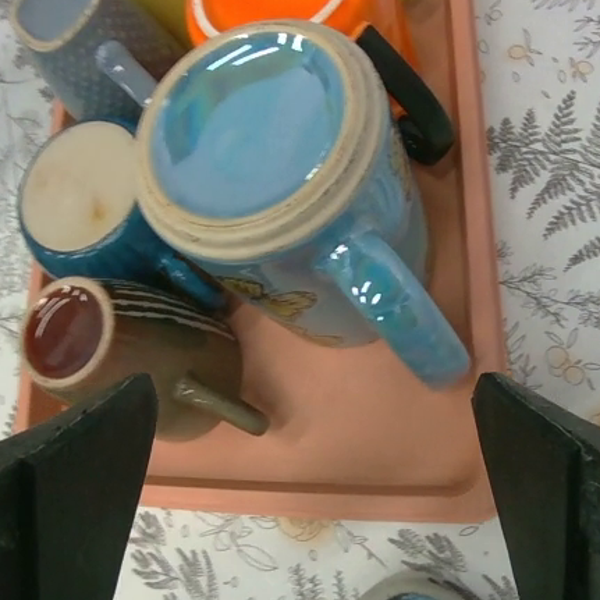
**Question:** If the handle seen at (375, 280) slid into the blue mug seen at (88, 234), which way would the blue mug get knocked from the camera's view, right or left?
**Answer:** left

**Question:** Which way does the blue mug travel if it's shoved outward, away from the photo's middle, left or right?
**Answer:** left

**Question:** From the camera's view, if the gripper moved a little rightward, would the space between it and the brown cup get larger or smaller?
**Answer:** larger

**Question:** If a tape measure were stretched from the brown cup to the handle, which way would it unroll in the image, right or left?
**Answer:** right

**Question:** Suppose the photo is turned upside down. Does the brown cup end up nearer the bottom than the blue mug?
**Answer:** no

